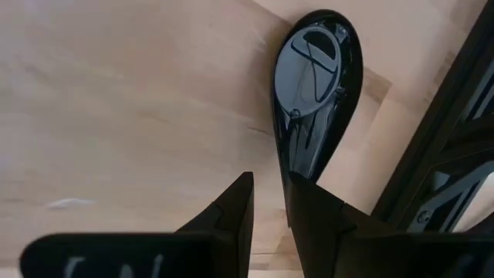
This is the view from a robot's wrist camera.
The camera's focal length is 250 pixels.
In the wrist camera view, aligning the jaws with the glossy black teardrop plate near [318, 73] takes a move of 2.2 centimetres right and 4.5 centimetres up.
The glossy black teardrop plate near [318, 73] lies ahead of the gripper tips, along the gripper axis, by 2.4 centimetres.
